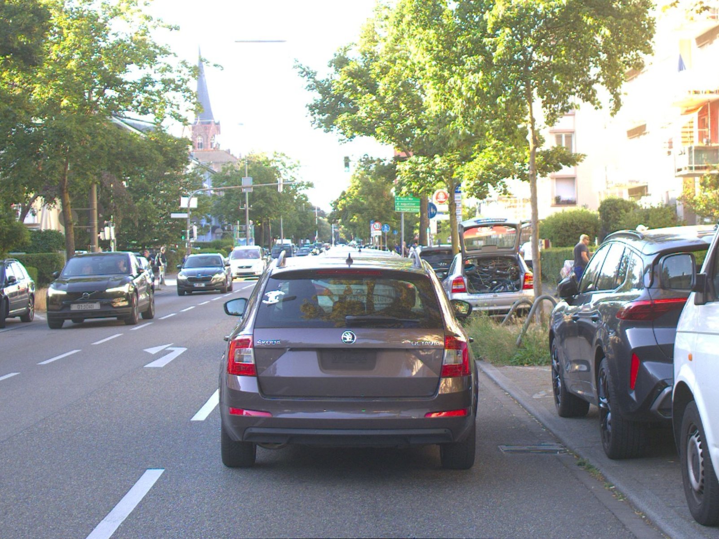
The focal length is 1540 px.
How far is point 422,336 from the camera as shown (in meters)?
9.49

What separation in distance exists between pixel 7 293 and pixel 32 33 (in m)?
9.95

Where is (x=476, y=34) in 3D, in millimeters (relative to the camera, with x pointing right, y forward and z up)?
(1633, 21531, 3261)

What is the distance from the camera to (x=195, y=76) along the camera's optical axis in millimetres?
42142

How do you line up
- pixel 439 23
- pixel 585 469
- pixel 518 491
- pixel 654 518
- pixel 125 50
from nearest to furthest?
pixel 654 518 < pixel 518 491 < pixel 585 469 < pixel 439 23 < pixel 125 50

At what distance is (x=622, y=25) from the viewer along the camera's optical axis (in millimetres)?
19622

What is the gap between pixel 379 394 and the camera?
31.0ft

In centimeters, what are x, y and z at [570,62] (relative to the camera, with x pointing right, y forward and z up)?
(280, 2041, 273)

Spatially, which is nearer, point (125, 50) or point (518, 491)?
point (518, 491)

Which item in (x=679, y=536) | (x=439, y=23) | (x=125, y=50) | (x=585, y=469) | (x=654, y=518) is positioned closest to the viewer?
(x=679, y=536)

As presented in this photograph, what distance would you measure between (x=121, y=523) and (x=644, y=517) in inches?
120

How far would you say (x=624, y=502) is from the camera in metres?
9.51

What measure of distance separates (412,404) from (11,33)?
16528mm

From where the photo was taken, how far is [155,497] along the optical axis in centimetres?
949

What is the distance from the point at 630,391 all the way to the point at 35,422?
567cm

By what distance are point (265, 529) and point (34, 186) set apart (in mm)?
32391

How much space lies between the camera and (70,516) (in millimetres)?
8806

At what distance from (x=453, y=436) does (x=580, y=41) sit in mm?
11789

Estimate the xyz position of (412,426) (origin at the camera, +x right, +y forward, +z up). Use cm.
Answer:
(32, 940, -95)

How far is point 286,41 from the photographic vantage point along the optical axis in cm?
4855

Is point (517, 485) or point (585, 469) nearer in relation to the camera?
point (517, 485)

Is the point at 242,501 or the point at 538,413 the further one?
the point at 538,413

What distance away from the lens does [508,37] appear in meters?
20.1
